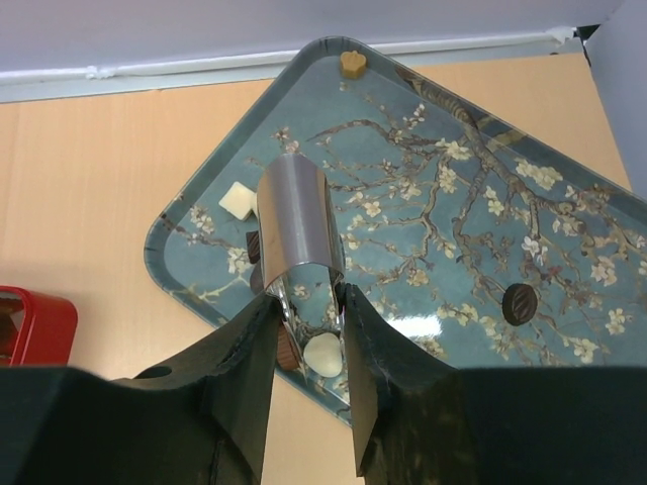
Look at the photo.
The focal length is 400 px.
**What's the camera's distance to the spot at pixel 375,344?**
Close to 3.6 inches.

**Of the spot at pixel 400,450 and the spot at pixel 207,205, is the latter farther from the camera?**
Yes

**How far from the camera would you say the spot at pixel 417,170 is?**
Around 14.8 inches.

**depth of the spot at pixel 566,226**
Roughly 14.3 inches from the viewpoint.

